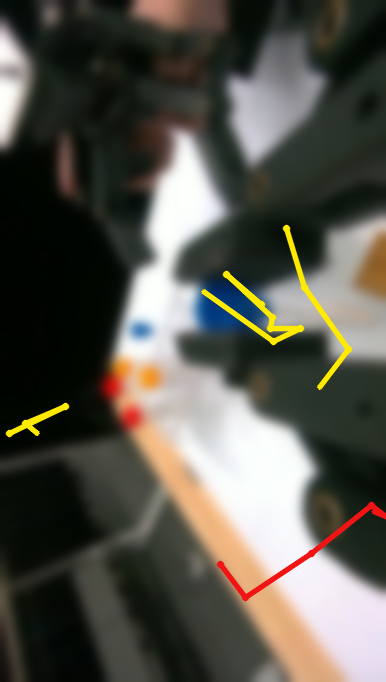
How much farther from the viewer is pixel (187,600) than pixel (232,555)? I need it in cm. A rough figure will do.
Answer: approximately 111 cm
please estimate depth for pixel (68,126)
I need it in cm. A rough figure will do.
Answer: approximately 20 cm
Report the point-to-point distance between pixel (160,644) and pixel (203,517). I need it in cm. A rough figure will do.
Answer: approximately 177 cm
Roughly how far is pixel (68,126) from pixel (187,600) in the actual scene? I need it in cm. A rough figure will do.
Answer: approximately 188 cm
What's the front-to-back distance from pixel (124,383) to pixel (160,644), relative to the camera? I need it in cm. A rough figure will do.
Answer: approximately 134 cm
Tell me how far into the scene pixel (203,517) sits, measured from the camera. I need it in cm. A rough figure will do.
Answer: approximately 50 cm
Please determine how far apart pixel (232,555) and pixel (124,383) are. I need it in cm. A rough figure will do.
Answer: approximately 27 cm
